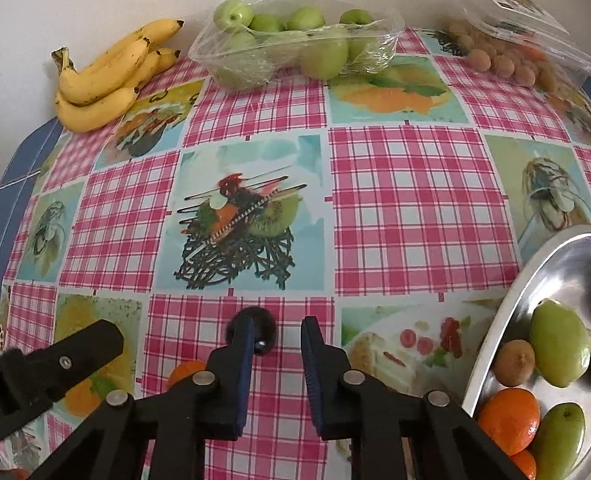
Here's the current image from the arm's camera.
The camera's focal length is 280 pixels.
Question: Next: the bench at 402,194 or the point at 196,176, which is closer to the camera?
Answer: the bench at 402,194

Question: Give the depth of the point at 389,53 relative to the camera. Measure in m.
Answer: 0.185m

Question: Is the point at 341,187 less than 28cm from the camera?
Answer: yep

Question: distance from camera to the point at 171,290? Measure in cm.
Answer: 16.8cm

